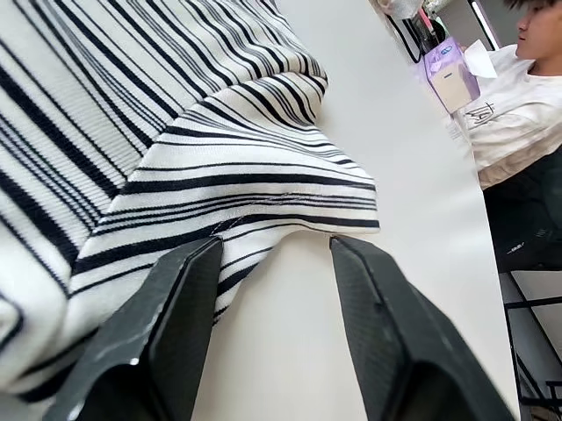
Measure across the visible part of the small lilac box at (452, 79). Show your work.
Real span ≈ 13.5 cm
Endpoints: (434, 48), (466, 103)
Span in the image = √((466 − 434)² + (103 − 48)²) = 64 px
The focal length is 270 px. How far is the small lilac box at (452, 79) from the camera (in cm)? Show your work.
Depth = focal length × real span ÷ span in the image = 270 × 13.5 ÷ 64 = 57.0 cm
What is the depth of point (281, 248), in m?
0.12
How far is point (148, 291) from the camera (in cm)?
6.4
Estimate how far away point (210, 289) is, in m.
0.09
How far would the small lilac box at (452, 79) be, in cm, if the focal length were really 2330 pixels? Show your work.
Depth = focal length × real span ÷ span in the image = 2330 × 13.5 ÷ 64 = 491.5 cm
